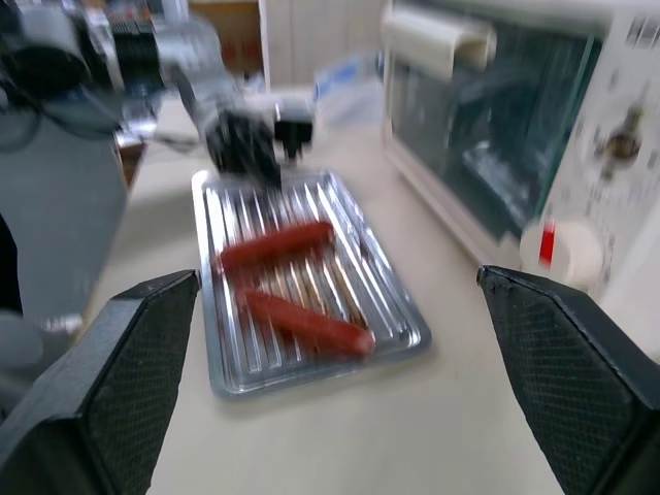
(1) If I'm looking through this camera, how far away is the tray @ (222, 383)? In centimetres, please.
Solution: 26.1
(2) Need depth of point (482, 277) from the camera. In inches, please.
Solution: 4.0
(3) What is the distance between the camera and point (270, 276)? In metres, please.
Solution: 0.330
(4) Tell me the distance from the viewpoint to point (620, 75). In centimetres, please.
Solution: 19.2
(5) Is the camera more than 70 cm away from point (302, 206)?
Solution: Nope
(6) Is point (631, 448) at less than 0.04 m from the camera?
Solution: Nope
